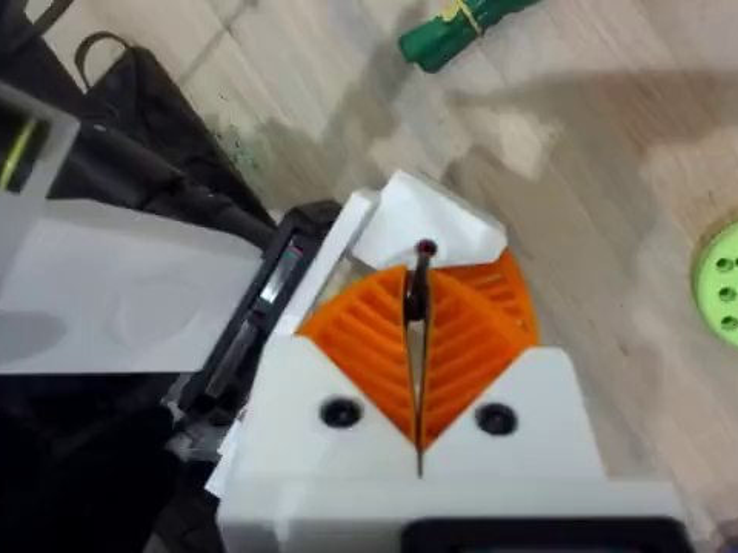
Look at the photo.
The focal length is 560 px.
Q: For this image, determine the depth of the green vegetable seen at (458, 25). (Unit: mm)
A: 342 mm
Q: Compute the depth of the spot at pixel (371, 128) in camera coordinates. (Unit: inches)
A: 15.5 in
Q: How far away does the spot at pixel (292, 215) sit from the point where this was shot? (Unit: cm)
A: 23.0 cm
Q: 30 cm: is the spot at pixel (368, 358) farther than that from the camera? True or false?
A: False
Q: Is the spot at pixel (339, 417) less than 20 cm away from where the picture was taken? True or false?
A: True
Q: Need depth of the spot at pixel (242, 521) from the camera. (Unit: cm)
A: 9.9 cm
